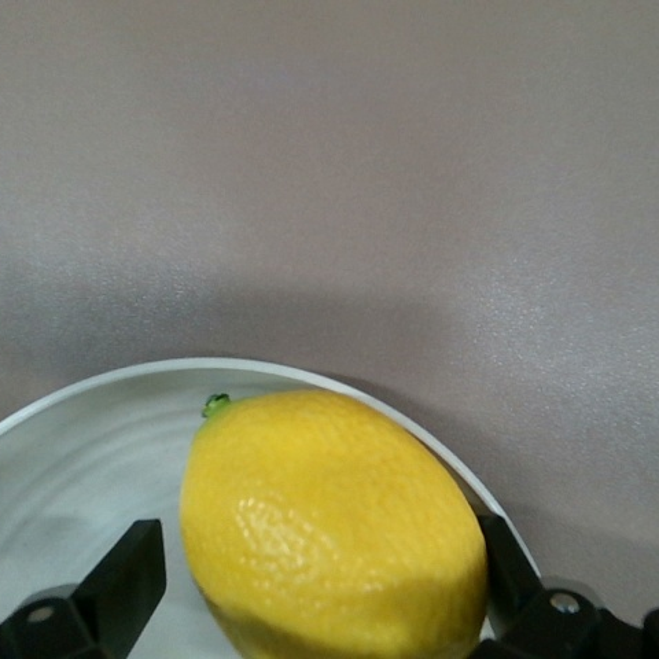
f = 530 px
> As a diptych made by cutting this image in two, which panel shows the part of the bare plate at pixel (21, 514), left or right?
left
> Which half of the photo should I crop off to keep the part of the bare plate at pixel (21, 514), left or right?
right
